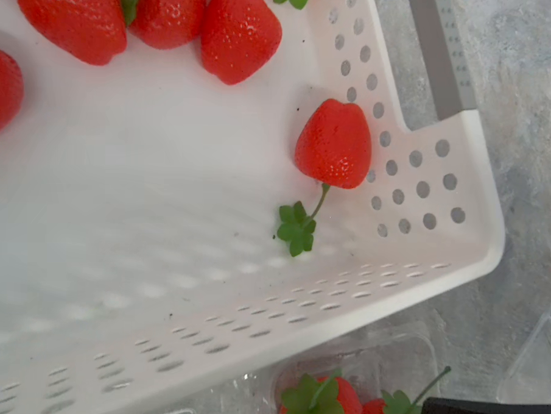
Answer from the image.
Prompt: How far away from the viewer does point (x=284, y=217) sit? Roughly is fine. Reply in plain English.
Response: Around 218 millimetres.

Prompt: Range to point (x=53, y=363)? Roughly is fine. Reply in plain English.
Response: I'd estimate 158 millimetres.

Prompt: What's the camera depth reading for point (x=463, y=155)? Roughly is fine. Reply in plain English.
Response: Point (x=463, y=155) sits about 181 millimetres away.

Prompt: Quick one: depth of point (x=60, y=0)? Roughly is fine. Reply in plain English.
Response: Roughly 156 millimetres from the viewpoint.

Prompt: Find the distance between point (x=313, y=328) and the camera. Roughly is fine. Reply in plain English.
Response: 132 millimetres or so.

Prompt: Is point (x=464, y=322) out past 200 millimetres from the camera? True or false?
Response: True.

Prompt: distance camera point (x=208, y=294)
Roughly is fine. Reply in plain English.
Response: Approximately 197 millimetres.

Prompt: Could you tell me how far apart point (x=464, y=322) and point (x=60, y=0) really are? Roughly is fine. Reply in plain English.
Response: About 280 millimetres apart.

